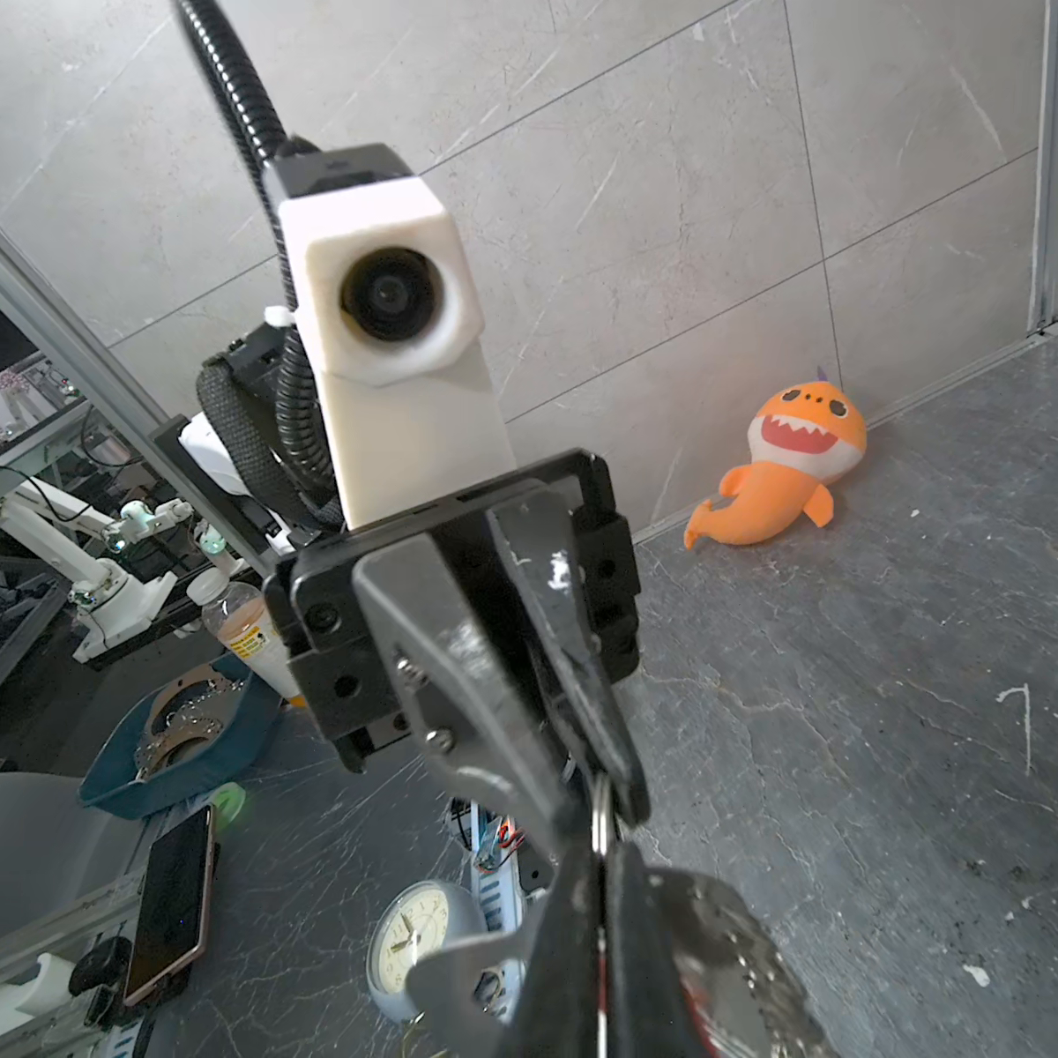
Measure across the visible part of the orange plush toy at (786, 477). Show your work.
Physical span ~ 18.8 cm
Edge pixels: (744, 544), (841, 392)
Span in pixels = sqrt((841 - 744)**2 + (544 - 392)**2) = 180 px
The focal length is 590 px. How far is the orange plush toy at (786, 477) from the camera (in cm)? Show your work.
Distance = focal length * physical span / span in pixels = 590 * 18.8 / 180 = 61.6 cm
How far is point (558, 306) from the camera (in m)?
0.662
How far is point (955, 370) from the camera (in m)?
0.811
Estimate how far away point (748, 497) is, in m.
0.648
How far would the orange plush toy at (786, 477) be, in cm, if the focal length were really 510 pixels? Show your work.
Distance = focal length * physical span / span in pixels = 510 * 18.8 / 180 = 53.3 cm
